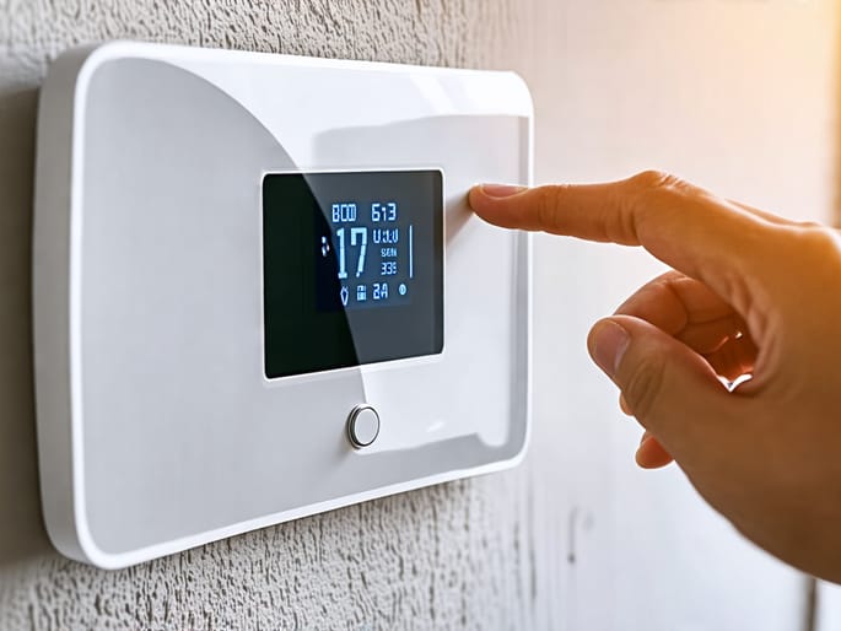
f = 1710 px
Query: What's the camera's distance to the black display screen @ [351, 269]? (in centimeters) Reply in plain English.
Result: Looking through the camera, the black display screen @ [351, 269] is about 37.8 centimeters away.
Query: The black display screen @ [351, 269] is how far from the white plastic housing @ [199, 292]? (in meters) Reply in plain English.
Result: Going straight from the white plastic housing @ [199, 292] to the black display screen @ [351, 269] covers 0.043 meters.
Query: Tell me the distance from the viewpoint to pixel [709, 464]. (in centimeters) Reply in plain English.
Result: The depth of pixel [709, 464] is 34.8 centimeters.
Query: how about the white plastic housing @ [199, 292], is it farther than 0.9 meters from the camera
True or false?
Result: False.
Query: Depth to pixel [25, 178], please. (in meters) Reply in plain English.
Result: Looking through the camera, pixel [25, 178] is about 0.335 meters away.
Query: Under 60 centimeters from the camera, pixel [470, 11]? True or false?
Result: True.
